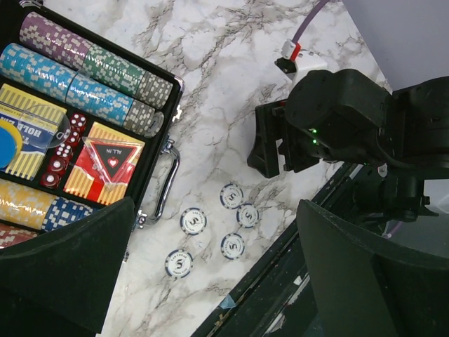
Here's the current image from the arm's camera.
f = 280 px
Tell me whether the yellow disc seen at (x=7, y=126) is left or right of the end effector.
left
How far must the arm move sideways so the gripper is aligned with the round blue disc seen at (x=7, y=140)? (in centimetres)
22.6 left
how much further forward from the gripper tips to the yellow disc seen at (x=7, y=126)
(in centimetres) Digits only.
14.4
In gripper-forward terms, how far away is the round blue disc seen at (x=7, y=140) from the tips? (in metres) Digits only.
0.129
